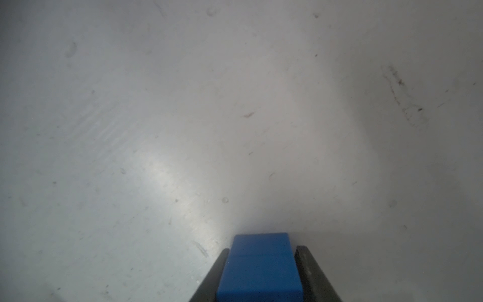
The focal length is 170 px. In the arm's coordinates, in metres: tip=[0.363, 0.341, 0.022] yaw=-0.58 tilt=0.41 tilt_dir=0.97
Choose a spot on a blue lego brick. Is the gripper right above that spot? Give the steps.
Blue lego brick: at (260, 266)
Where the gripper would land: (254, 252)
Offset right in the picture ≈ 0.001 m
Offset up in the picture ≈ 0.006 m (measured parallel to the ground, though from here the point appears below the landing spot)
Picture right, in the arm's axes = (cos(yaw), sin(yaw)) = (cos(-0.58), sin(-0.58)) = (0.836, -0.548)
Picture up, in the arm's axes = (-sin(yaw), cos(yaw)) = (0.548, 0.836)
Move = offset right · picture right + offset up · picture up = 0.001 · (0.836, -0.548) + 0.006 · (0.548, 0.836) = (0.004, 0.004) m
New position = tip + move = (0.363, 0.341) + (0.004, 0.004) = (0.367, 0.345) m
Length of the move = √(0.004² + 0.004²) = 0.006 m
Lined up (within 0.02 m)? 0.006 < 0.02, so yes
